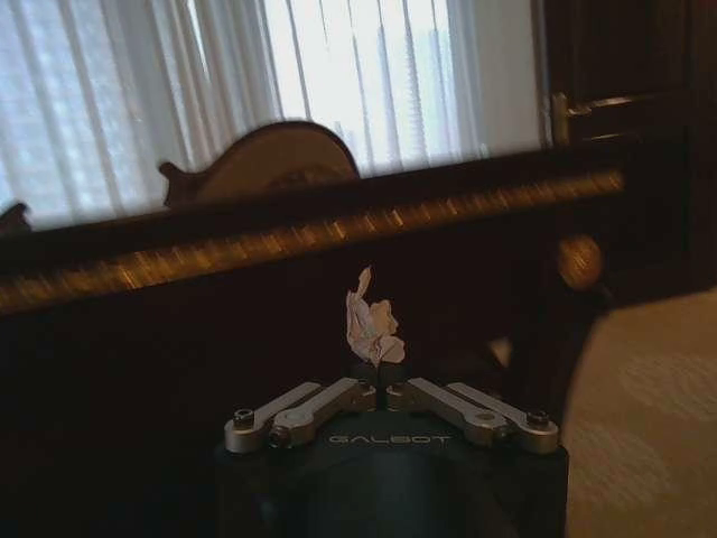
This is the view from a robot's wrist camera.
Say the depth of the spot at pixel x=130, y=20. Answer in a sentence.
The depth is 156cm.
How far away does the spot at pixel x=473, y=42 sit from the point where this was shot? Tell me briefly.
Roughly 193cm from the viewpoint.
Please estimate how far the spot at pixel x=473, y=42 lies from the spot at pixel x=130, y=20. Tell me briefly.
About 139cm apart.
